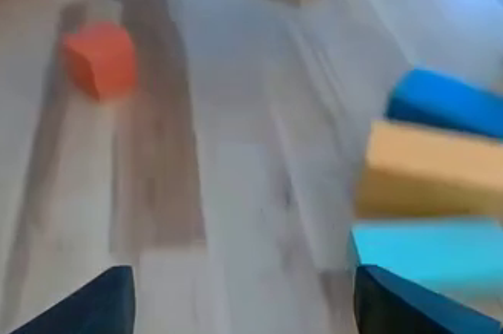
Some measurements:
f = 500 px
Prompt: With the camera turning leftward, would whatever is at the centre of the current view leave the shot earlier or later than the blue block at pixel [436, 101]?
Response: Later

Prompt: If you stood facing the lens, would the red block at pixel [98, 48] be on your right compared to the blue block at pixel [436, 101]?
Response: Yes

Prompt: In the camera's view, which way would the red block at pixel [98, 48] need to slide to line up with the yellow block at pixel [436, 170]: right or left?
Response: Right

Prompt: After exchanging the two side halves of this picture, would the right half contain the yellow block at pixel [436, 170]?
Response: No

